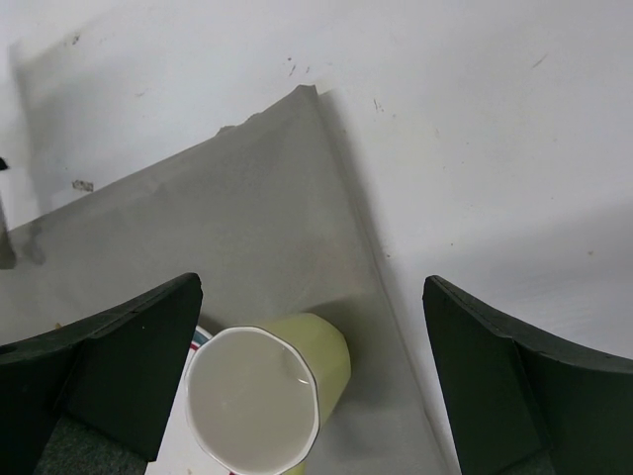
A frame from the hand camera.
<question>Where in the image do you see the cup, and how far from the camera (in m)?</question>
<answer>[259, 396], 0.263 m</answer>
